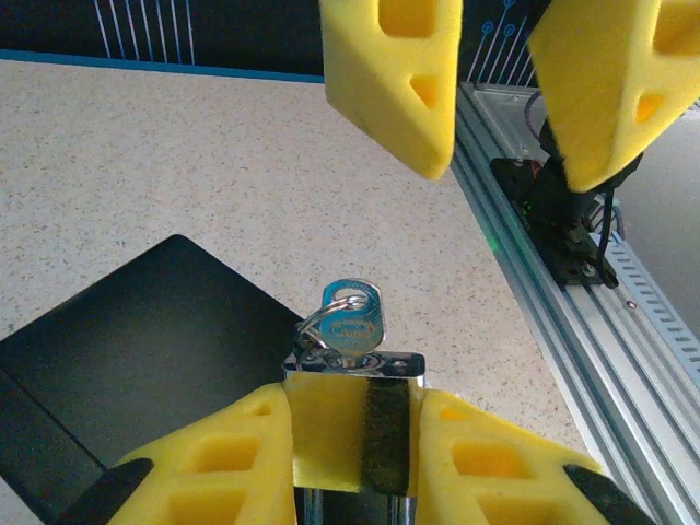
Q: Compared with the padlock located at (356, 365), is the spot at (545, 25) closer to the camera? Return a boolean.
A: False
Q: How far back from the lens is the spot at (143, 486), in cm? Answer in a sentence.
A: In this image, the depth of the spot at (143, 486) is roughly 5.7 centimeters.
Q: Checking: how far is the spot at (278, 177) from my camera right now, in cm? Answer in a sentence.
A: The estimated depth of the spot at (278, 177) from the camera is 46.4 centimeters.
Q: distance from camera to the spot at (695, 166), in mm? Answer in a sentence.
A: In camera coordinates, the spot at (695, 166) has a depth of 636 millimeters.
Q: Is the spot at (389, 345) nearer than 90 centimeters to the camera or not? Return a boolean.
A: True
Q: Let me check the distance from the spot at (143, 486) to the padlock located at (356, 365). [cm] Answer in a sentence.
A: Measured point to point, the spot at (143, 486) and the padlock located at (356, 365) are 4.4 centimeters apart.
